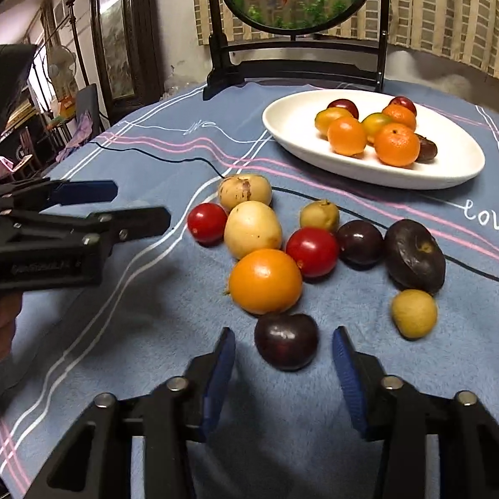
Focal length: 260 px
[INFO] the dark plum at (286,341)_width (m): 0.030
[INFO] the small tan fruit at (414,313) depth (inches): 4.7
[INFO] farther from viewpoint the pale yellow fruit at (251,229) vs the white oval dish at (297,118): white oval dish
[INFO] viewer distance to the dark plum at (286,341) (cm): 11.3
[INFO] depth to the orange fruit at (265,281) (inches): 4.9
